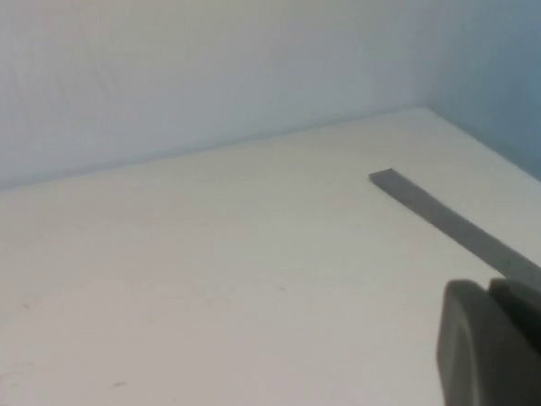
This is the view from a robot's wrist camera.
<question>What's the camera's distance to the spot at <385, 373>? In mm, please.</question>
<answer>349 millimetres</answer>
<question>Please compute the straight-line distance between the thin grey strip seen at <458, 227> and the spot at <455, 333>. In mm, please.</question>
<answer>402 millimetres</answer>
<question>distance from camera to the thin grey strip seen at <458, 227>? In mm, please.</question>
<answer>475 millimetres</answer>
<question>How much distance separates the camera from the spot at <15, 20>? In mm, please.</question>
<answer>489 millimetres</answer>
